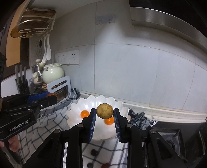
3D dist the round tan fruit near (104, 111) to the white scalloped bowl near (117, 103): 32 cm
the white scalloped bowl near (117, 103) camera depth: 42 cm
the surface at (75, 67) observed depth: 48 cm
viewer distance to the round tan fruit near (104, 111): 12 cm
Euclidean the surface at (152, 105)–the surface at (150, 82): 14 cm
